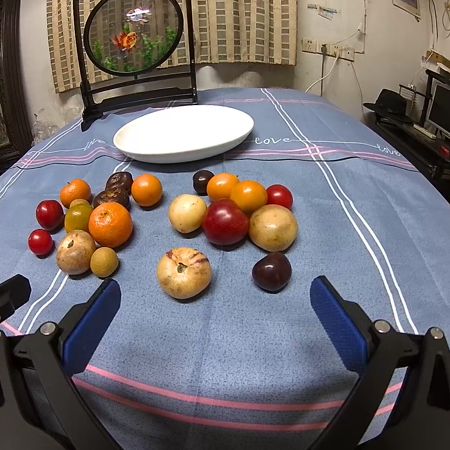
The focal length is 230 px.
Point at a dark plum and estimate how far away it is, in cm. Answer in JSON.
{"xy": [271, 271], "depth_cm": 16.4}
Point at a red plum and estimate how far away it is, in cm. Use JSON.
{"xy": [225, 221], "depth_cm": 19.3}
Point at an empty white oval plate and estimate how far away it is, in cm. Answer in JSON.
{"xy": [182, 132], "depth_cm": 42.8}
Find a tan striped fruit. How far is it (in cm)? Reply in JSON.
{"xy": [183, 272], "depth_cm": 15.9}
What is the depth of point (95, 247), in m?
0.20
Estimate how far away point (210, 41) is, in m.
0.91
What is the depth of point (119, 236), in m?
0.20
